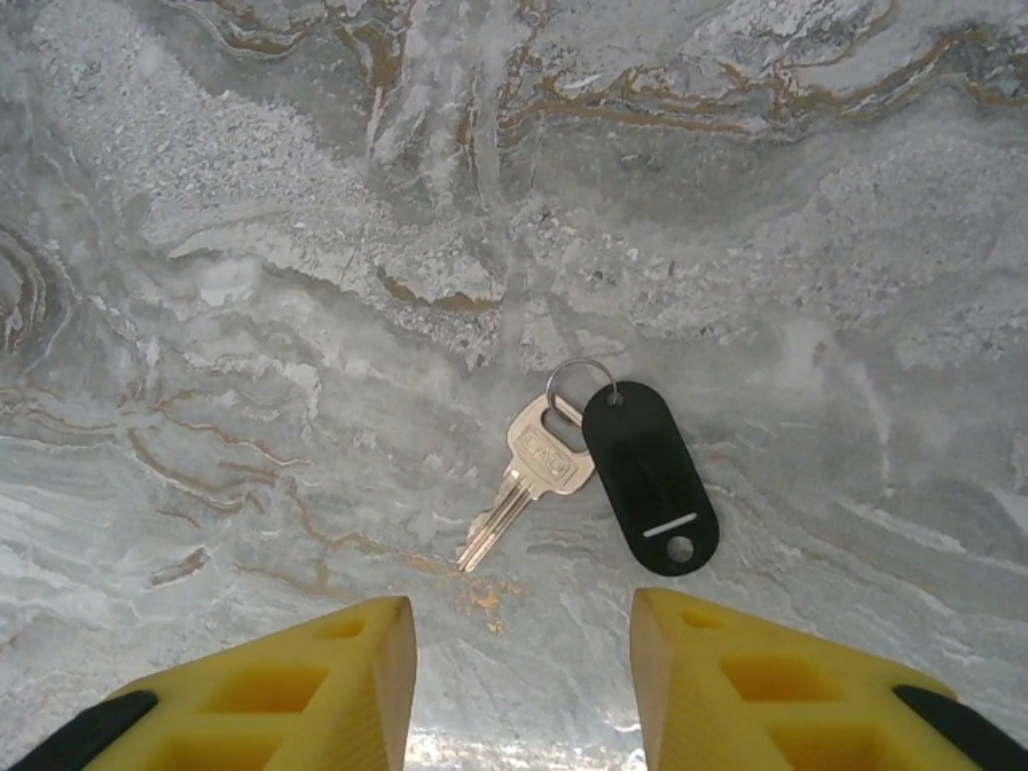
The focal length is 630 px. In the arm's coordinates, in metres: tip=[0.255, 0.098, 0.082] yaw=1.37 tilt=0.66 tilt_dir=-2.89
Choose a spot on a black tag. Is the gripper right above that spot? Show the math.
Black tag: pixel (648, 471)
Where the gripper would land: (608, 563)
Error right in the image ≈ 0.011 m
Error up in the image ≈ 0.023 m
Image right, in the arm's axes = (cos(yaw), sin(yaw)) = (cos(1.37), sin(1.37)) = (0.199, 0.980)
Image up, in the arm's axes = (-sin(yaw), cos(yaw)) = (-0.980, 0.199)
Move = error right * image right + error up * image up = 0.011 * (0.199, 0.980) + 0.023 * (-0.980, 0.199) = (-0.020, 0.015) m
New position = tip + move = (0.255, 0.098) + (-0.020, 0.015) = (0.235, 0.113) m
Length of the move = sqrt((-0.020)^2 + 0.015^2) = 0.025 m
Lined up (within 0.02 m)? 0.025 >= 0.02, so no
